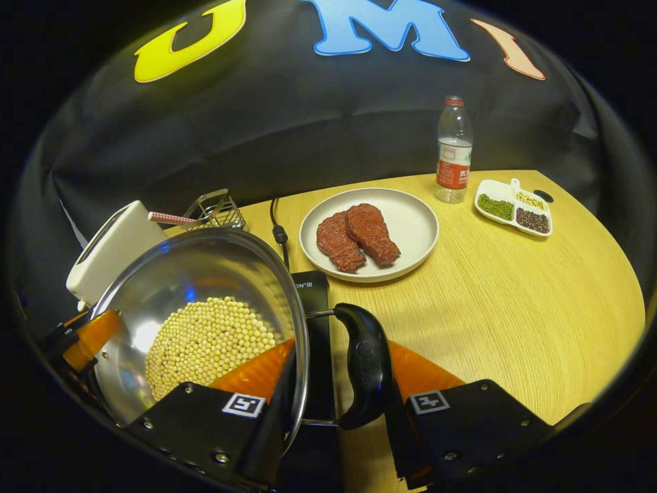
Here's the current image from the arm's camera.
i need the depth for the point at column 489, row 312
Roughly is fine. 20 centimeters
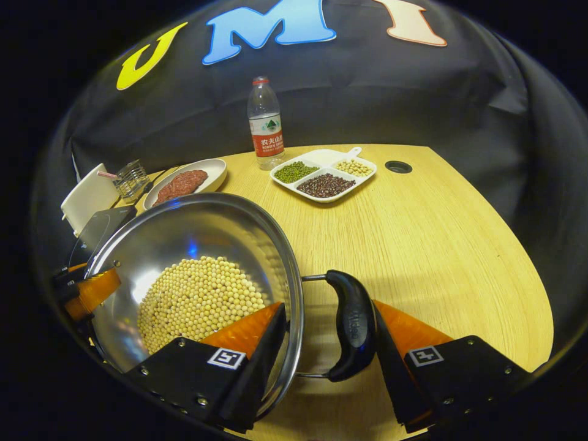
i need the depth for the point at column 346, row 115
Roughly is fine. 41 centimeters
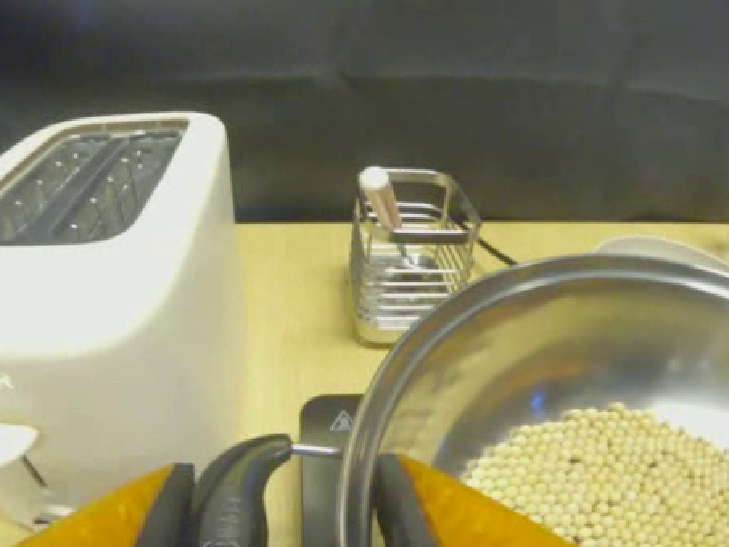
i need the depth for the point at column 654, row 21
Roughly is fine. 44 centimeters
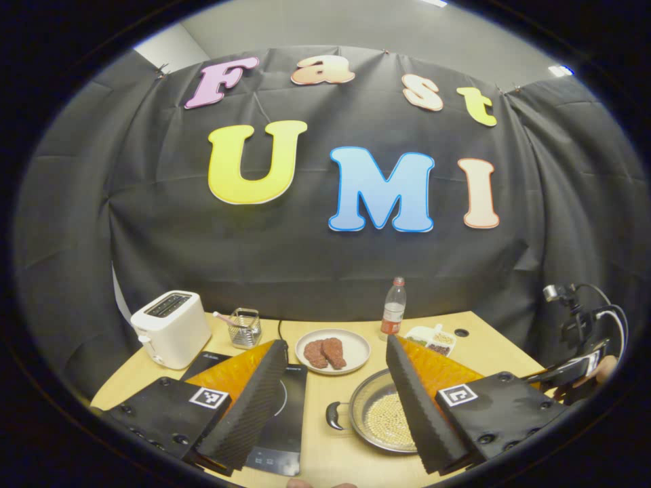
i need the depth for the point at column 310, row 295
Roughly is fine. 72 centimeters
